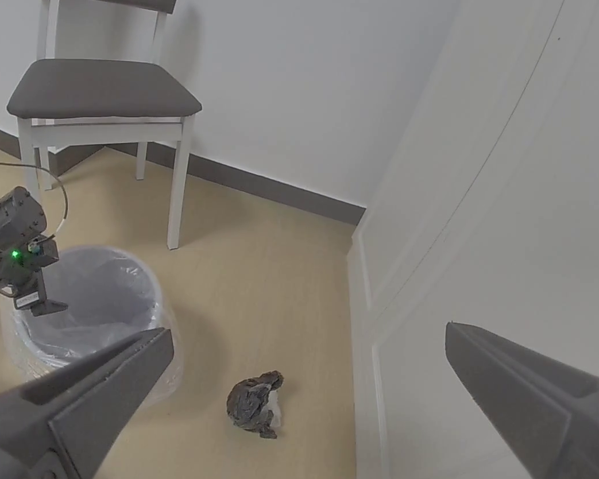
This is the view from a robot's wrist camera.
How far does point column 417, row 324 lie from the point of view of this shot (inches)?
about 19.6 inches
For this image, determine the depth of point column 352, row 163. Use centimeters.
about 106.5 centimeters
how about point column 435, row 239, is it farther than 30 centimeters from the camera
yep
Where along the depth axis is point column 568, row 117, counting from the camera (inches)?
about 10.0 inches
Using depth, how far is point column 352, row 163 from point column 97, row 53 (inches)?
about 40.1 inches
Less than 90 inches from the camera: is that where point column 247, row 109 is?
yep
